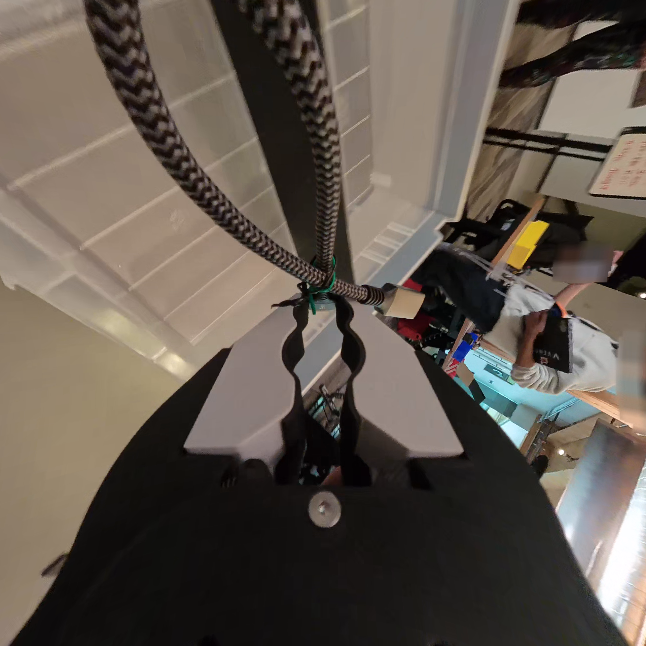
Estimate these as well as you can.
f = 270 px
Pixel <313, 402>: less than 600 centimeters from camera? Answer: Yes
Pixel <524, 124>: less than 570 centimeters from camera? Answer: Yes
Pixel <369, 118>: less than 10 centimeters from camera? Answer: No
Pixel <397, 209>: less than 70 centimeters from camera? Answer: Yes
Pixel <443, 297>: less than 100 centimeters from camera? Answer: No
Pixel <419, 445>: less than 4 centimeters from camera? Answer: No
